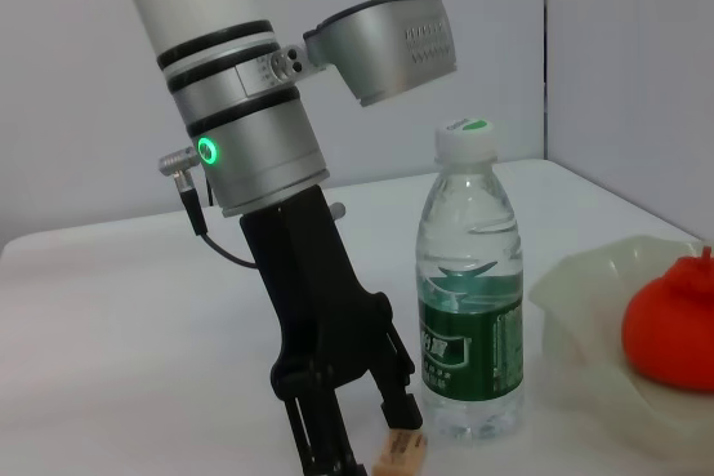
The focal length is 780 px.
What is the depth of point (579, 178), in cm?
87.9
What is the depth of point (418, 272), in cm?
43.0
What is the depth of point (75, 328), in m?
0.594
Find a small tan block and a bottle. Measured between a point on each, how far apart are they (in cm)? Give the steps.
Small tan block: pixel (401, 446), depth ≈ 42.0 cm
Bottle: pixel (469, 294), depth ≈ 41.2 cm
Difference in the image plane ≈ 9.0 cm
Depth difference = 42.0 - 41.2 = 0.8 cm
Distance = √(difference in the image plane² + depth difference²) = √(9.0² + 0.8²) = 9.0 cm
